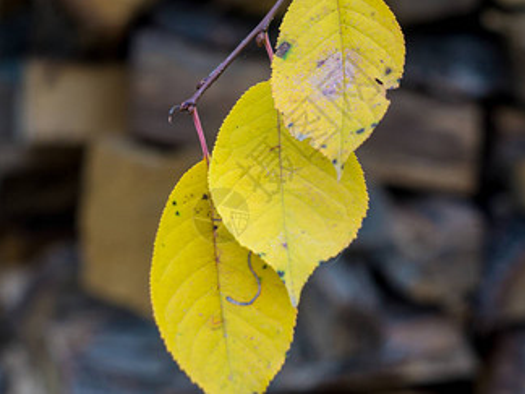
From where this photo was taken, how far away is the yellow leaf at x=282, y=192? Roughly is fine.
Roughly 40 centimetres.
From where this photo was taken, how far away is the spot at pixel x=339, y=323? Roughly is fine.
Roughly 102 centimetres.
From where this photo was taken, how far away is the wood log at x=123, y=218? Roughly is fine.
Roughly 111 centimetres.
